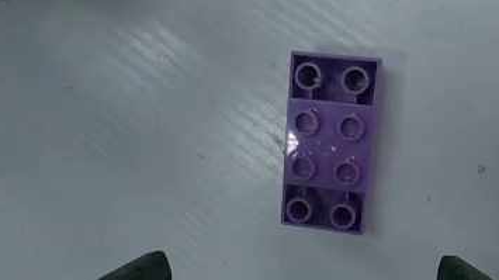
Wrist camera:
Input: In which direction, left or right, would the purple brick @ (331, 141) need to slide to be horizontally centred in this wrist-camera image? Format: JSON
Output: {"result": "left"}
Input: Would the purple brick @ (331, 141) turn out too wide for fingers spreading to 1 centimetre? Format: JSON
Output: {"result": true}
